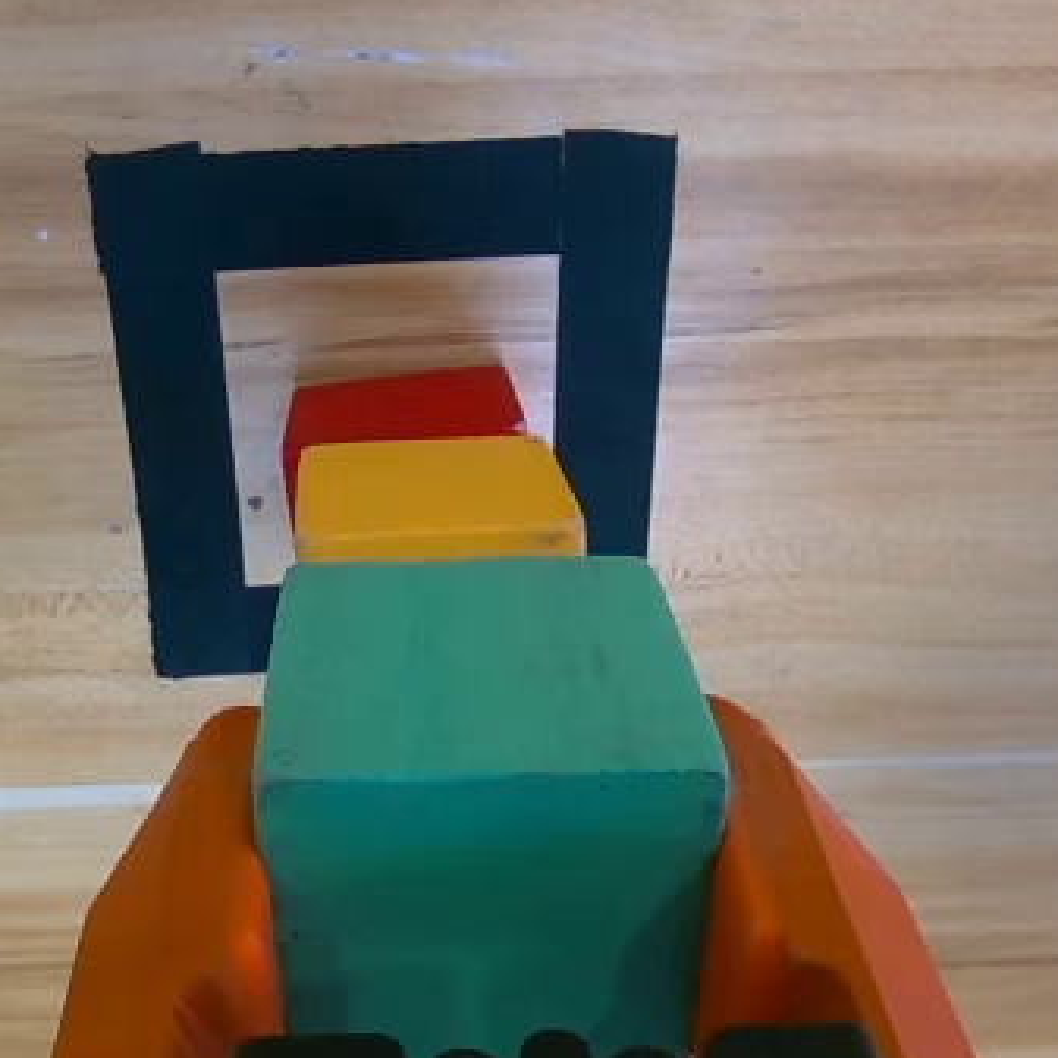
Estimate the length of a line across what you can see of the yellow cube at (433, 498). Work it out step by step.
Physical size: about 3.8 cm
Opposite edges: (298, 503), (574, 494)
Size in the image = sqrt((574 - 298)^2 + (503 - 494)^2) = 276 px
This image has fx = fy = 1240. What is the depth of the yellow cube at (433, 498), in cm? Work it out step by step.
Distance = focal length * physical size / size in the image = 1240 * 3.8 / 276 = 17.1 cm
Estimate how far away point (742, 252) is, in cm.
22.2
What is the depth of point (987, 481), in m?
0.244
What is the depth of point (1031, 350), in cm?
23.1
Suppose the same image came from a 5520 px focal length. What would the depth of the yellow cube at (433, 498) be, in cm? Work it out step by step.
Distance = focal length * physical size / size in the image = 5520 * 3.8 / 276 = 76.0 cm
